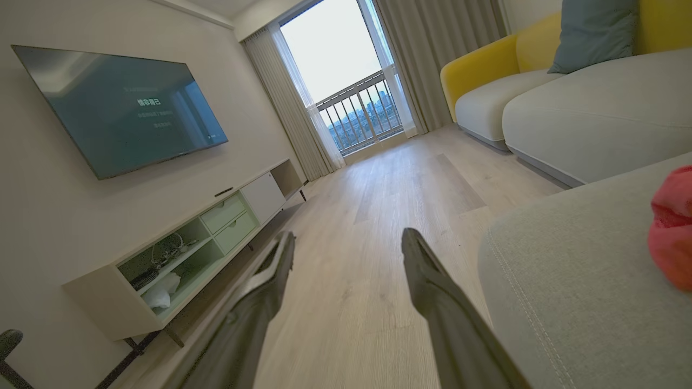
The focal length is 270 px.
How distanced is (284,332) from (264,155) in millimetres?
2347

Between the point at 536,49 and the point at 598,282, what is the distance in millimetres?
2326

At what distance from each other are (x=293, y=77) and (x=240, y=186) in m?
2.179

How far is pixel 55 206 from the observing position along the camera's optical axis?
3.975 feet

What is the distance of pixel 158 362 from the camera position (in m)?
1.230

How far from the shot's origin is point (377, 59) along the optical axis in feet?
11.153

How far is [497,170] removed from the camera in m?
1.509

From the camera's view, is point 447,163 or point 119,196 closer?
point 119,196

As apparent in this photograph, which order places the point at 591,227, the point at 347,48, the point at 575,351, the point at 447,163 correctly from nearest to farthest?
the point at 575,351 → the point at 591,227 → the point at 447,163 → the point at 347,48

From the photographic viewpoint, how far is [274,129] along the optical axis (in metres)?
3.479

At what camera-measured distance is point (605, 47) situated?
115.4 centimetres

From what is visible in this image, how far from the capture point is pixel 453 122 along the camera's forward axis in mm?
3325

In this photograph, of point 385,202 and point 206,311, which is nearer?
point 206,311

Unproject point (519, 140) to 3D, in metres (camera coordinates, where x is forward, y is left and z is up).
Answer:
(1.315, -0.855, 0.266)

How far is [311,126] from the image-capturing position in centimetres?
367.3

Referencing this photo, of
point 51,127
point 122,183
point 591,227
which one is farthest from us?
point 122,183

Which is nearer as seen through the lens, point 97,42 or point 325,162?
point 97,42

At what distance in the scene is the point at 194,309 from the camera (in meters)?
1.576

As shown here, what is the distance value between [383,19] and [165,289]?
3362 mm

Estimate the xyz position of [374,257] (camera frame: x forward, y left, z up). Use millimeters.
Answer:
(1233, -131, -289)

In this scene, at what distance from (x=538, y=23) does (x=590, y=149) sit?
1643 millimetres

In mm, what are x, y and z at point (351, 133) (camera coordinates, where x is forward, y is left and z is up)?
(3794, -78, 859)

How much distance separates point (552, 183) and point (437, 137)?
1.852 metres
